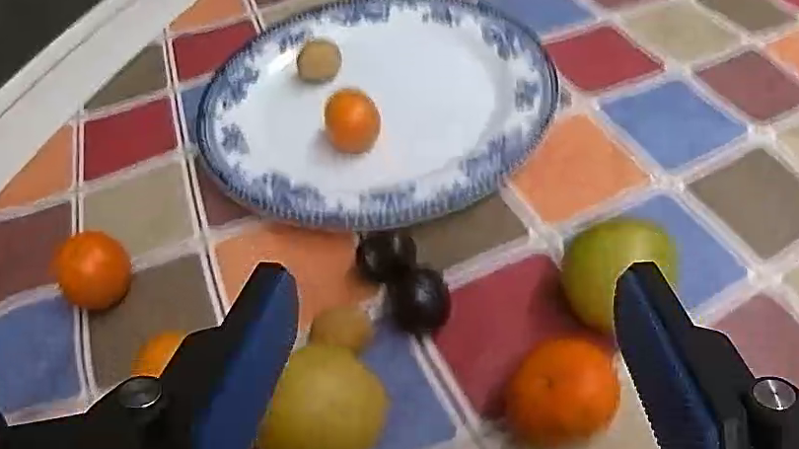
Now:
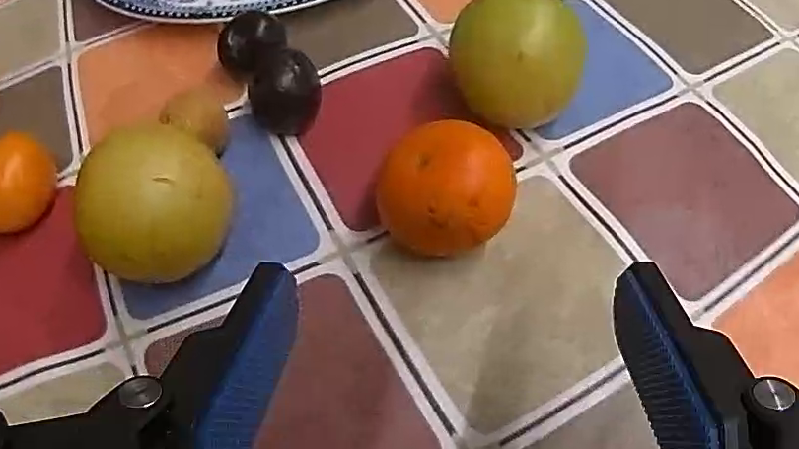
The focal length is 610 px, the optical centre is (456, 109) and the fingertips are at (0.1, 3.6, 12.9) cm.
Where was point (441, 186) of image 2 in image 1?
[562, 400]
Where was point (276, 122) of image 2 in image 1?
[412, 325]
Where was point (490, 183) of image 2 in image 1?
[600, 391]
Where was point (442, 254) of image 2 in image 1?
[560, 444]
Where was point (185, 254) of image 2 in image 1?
out of view
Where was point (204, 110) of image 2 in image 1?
[353, 324]
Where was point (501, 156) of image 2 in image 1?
[608, 367]
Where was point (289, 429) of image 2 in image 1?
out of view
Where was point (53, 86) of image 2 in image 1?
[194, 273]
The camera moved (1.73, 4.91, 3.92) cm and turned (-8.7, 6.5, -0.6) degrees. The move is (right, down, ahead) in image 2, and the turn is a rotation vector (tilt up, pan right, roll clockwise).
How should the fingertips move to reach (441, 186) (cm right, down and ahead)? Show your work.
Match in image 1: (562, 400)
Lens distortion: too large to triangulate
Depth ≈ 16.6 cm
Right of the camera = (x − centre x) × depth / focal length = (441 − 456) × 16.6 / 610 = -0.4 cm
Down from the camera = (y − centre y) × depth / focal length = (186 − 109) × 16.6 / 610 = 2.1 cm
From the fingertips = (right, down, depth) − fingertips = (-0.4, 2.1, 16.6) − (0.1, 3.6, 12.9) = (-0.5, -1.5, 3.7) cm
Is that point where the fingertips would close? no
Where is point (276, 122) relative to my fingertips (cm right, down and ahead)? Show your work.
Match in image 1: (412, 325)
Lens distortion: too large to triangulate
Depth ≈ 20.8 cm
Right of the camera ≈ -6.3 cm
Down from the camera ≈ 0.5 cm
From the fingertips = (right, down, depth) − fingertips = (-6.3, 0.5, 20.8) − (0.1, 3.6, 12.9) = (-6.4, -3.1, 7.9) cm
Is that point where the fingertips would close? no
